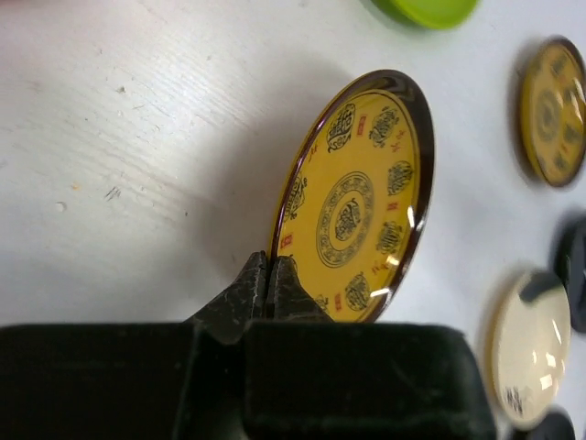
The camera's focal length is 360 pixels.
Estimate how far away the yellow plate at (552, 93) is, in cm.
35.8
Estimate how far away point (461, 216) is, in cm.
30.2
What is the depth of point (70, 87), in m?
0.144
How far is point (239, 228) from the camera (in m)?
0.189
